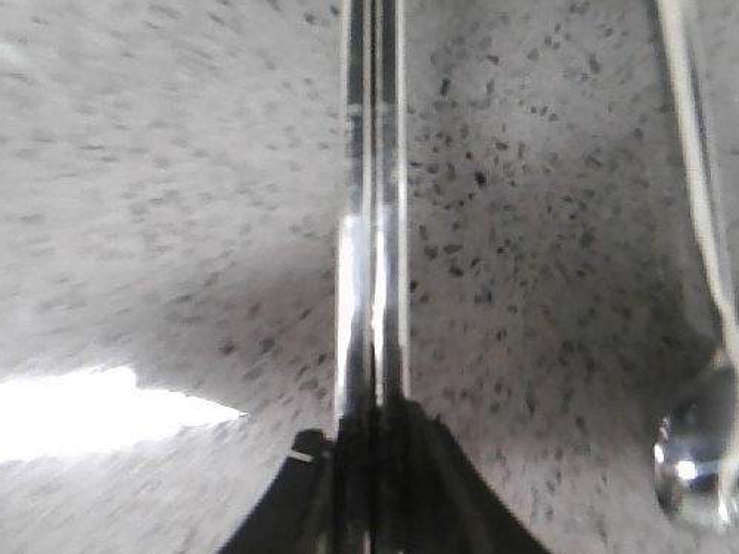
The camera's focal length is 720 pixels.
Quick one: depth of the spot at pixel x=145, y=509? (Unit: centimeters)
16.4 cm

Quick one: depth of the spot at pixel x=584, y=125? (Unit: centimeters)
15.9 cm

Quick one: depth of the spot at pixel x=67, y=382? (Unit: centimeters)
15.9 cm

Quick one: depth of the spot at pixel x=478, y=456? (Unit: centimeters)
16.7 cm

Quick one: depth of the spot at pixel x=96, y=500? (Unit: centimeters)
16.3 cm

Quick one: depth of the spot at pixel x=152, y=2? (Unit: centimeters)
15.0 cm

